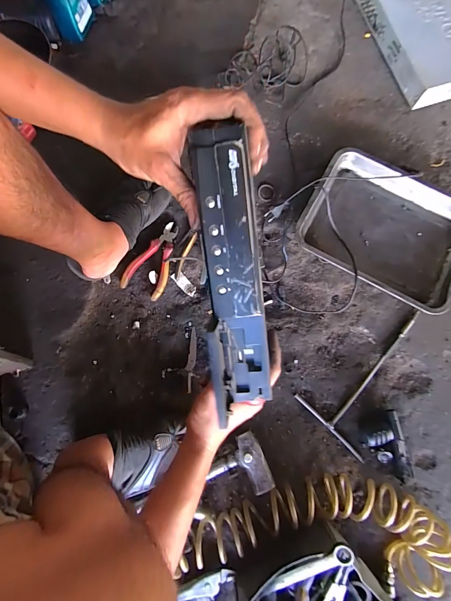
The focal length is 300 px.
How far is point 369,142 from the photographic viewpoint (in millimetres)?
723

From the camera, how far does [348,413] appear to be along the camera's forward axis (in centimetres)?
61.3

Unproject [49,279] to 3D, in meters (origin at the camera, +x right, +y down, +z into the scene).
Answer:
(-0.384, -0.047, 0.663)

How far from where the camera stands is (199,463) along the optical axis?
373 millimetres

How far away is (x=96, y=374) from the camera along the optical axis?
626 mm

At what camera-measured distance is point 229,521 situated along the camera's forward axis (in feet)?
1.837

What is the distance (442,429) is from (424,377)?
102mm

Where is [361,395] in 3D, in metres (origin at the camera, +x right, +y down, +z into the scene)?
(0.280, 0.197, 0.625)

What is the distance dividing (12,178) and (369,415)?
671mm

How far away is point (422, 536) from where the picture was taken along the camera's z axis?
52.0cm

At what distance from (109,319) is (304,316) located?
423mm

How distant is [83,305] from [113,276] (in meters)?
0.088

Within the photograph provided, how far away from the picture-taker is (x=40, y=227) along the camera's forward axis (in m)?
0.369

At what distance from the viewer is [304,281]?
67.7 centimetres

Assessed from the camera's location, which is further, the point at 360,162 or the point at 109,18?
the point at 109,18

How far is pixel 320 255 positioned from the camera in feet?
2.101

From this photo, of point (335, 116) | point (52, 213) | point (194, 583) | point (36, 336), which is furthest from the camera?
point (335, 116)

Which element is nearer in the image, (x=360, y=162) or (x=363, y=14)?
(x=360, y=162)

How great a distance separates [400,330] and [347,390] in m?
0.170

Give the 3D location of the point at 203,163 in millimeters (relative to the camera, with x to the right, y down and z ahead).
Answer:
(-20, -122, 269)

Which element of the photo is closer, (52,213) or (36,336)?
(52,213)

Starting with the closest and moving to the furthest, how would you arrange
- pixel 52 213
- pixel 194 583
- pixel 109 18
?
1. pixel 52 213
2. pixel 194 583
3. pixel 109 18

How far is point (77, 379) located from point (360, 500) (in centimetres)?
60.2
